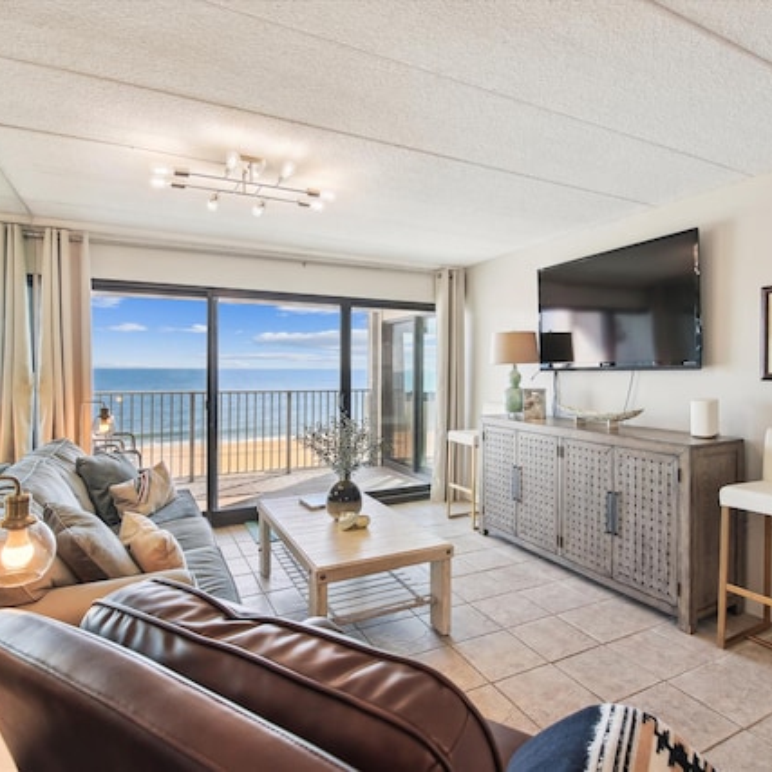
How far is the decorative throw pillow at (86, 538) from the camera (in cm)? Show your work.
Endpoints: (45, 505), (138, 574)
True size ≈ 37.5 cm
Size in the image = sqrt((138 - 45)^2 + (574 - 505)^2) = 116 px
Focal length ≈ 510 px
Depth = focal length * true size / size in the image = 510 * 37.5 / 116 = 164.9 cm
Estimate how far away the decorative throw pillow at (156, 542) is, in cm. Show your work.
Endpoints: (129, 512), (168, 570)
True size ≈ 25.8 cm
Size in the image = sqrt((168 - 129)^2 + (570 - 512)^2) = 70 px
Depth = focal length * true size / size in the image = 510 * 25.8 / 70 = 188.0 cm
